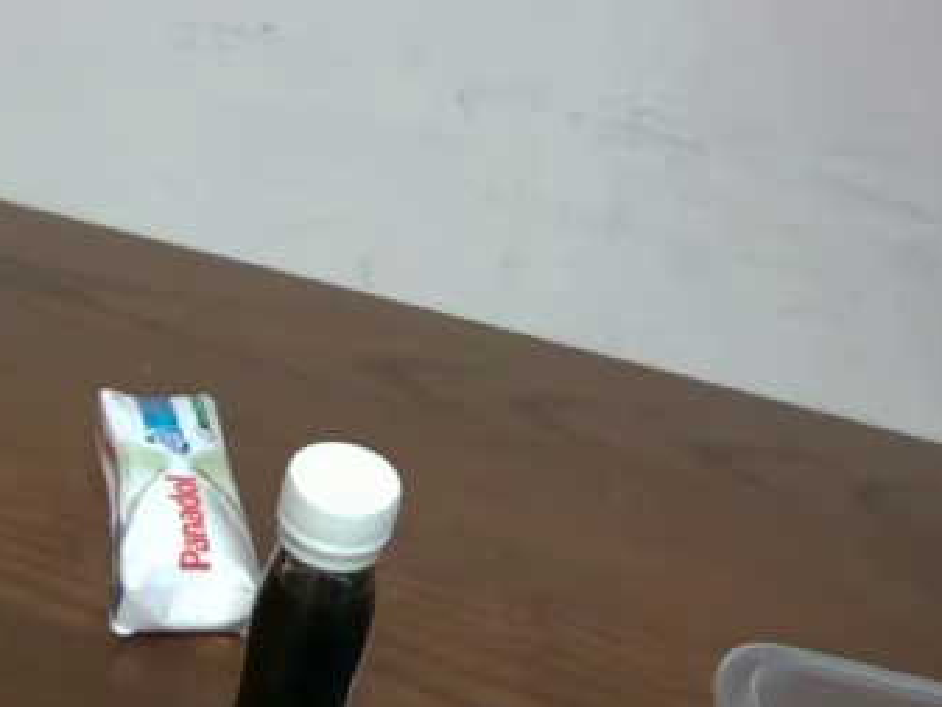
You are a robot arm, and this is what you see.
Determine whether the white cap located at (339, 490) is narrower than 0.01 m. nope
